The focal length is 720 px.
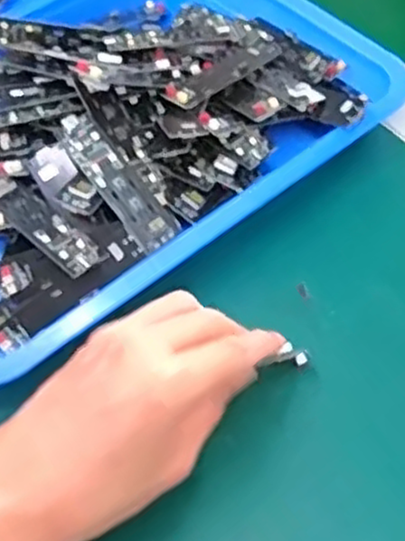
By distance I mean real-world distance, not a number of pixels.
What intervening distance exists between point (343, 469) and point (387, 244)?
0.130m

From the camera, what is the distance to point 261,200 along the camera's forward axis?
41.2 centimetres

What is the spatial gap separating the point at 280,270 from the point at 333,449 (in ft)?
0.332

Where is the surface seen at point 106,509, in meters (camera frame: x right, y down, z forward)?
(-0.038, 0.095, 0.304)

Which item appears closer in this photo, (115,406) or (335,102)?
(115,406)

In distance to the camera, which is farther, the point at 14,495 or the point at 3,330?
the point at 3,330

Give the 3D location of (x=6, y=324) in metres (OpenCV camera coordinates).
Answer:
(-0.105, 0.028, 0.405)

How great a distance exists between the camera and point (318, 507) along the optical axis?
0.354 metres

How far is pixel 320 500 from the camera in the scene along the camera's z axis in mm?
356

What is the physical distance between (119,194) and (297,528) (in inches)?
7.75

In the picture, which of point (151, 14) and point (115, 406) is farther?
point (151, 14)

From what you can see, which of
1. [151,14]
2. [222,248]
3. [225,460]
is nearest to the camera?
[225,460]

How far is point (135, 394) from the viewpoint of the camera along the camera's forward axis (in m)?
0.296

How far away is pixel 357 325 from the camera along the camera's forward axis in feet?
1.295

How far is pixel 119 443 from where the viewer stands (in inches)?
11.69

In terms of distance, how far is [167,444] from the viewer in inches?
12.38

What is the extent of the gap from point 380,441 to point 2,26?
362 mm

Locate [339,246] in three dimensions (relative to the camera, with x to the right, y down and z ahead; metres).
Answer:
(0.080, -0.014, 0.414)

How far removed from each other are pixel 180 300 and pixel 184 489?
0.094 m

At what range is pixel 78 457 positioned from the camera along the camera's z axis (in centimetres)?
29.5

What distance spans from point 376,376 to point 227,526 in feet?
0.346

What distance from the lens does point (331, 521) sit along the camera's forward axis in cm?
35.0

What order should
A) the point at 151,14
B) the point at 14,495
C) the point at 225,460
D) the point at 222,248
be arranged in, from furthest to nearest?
the point at 151,14 > the point at 222,248 > the point at 225,460 > the point at 14,495
